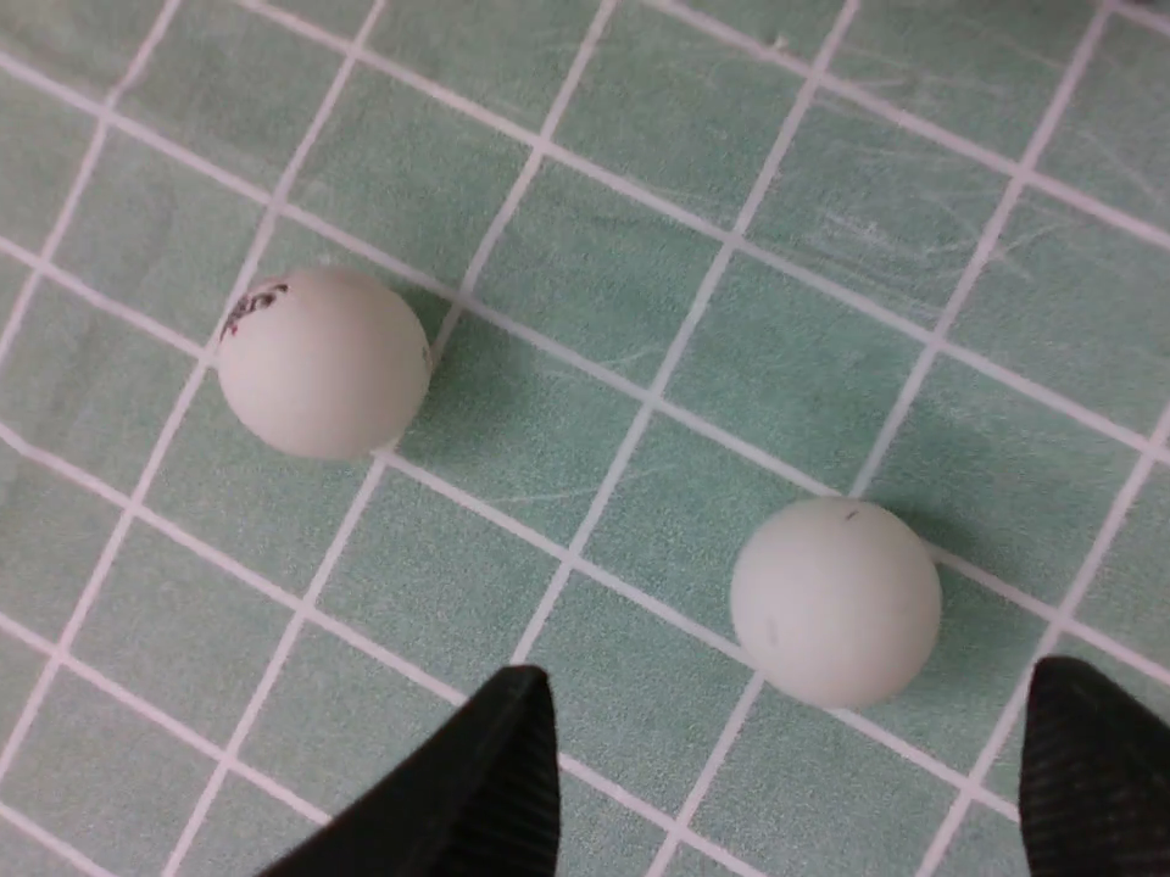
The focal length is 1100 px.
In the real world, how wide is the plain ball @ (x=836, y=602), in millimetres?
~39 mm
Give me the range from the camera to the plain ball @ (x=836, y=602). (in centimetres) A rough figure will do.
~20 cm
